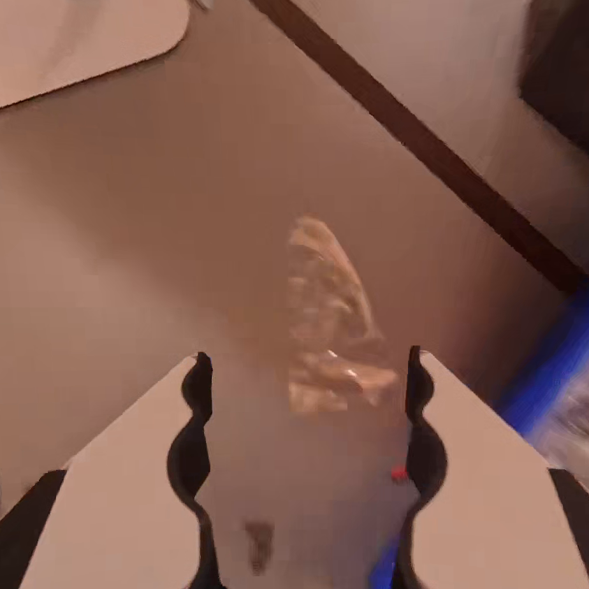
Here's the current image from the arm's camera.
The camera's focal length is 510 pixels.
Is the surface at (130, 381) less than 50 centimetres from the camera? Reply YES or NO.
YES.
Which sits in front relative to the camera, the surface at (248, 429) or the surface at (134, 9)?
The surface at (248, 429).
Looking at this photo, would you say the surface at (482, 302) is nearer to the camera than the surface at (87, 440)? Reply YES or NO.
NO.
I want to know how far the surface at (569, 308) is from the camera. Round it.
30 centimetres.
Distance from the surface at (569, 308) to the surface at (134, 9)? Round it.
30 centimetres.
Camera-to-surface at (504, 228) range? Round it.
32 centimetres.
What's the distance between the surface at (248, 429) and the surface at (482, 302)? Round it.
15 centimetres.
